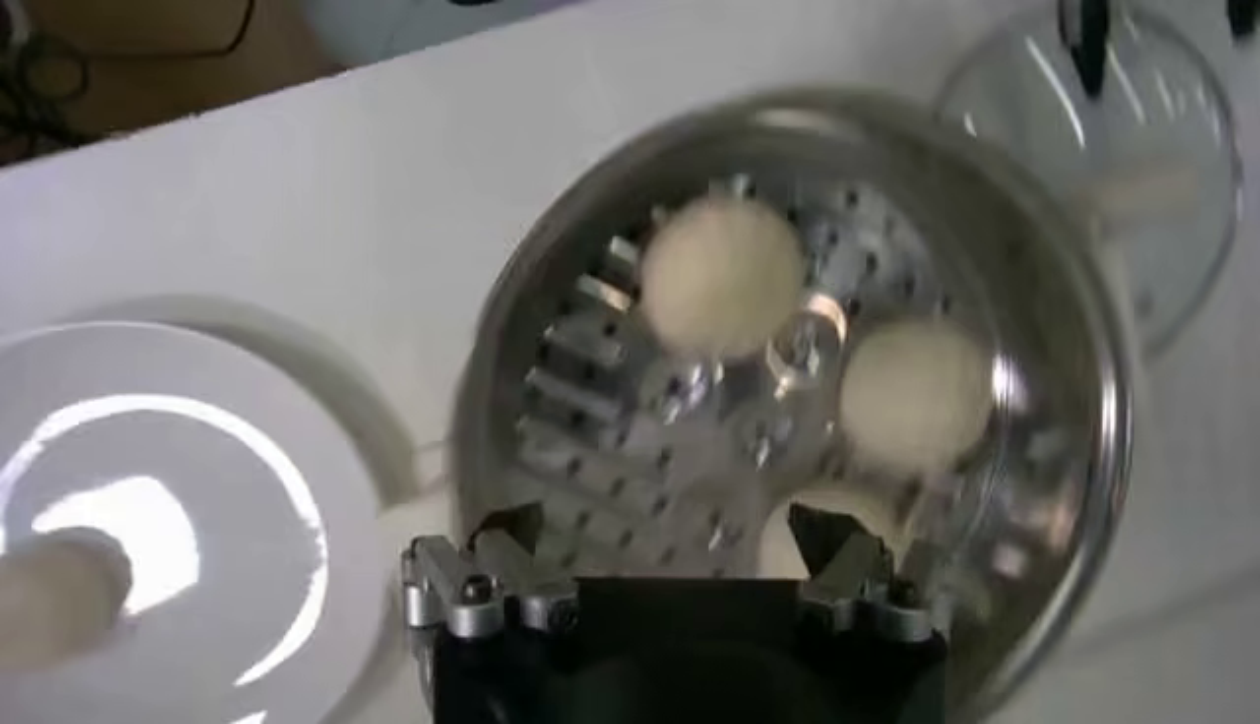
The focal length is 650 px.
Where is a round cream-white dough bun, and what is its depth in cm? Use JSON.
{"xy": [723, 262], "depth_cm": 27.4}
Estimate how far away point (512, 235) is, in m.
0.444
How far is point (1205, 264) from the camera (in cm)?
51.8
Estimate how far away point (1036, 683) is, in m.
0.529
